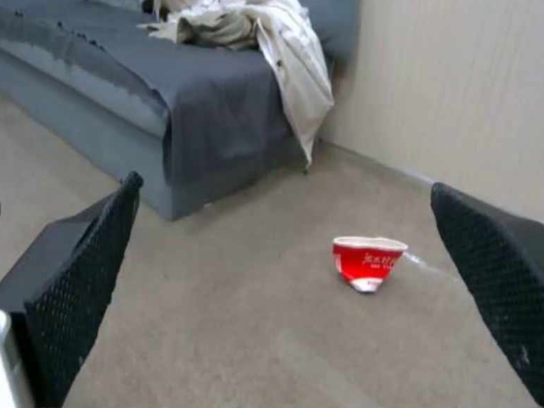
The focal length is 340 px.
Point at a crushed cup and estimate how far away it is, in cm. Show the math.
Position in the image: (368, 263)
Edges: (335, 264), (395, 264)
Size in pixels = 395 - 335 = 60 px
Physical size: about 12.7 cm
Depth = focal length * physical size / size in pixels = 340 * 12.7 / 60 = 72.0 cm
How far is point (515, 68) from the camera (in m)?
0.968
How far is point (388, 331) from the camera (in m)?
0.656
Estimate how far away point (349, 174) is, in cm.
119.6
